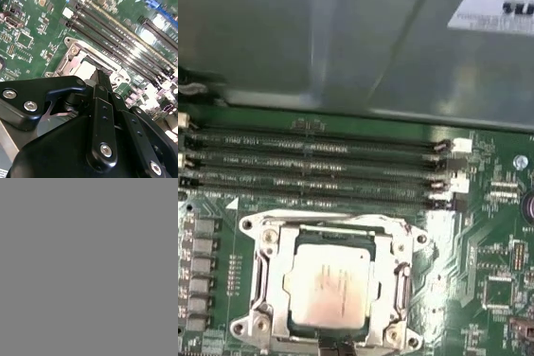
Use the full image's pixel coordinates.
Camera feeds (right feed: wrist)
For this image, determine the depth of the cover seen at [390, 243]. No need to be exact. Tell me briefly.
It's 20 centimeters away.
For this image, determine the depth of the socket seen at [260, 283]. No need to be exact. Tell me briefly.
It's 19 centimeters away.
For this image, determine the depth of pixel [213, 303]. No need to be exact. Tell me briefly.
It's 19 centimeters away.
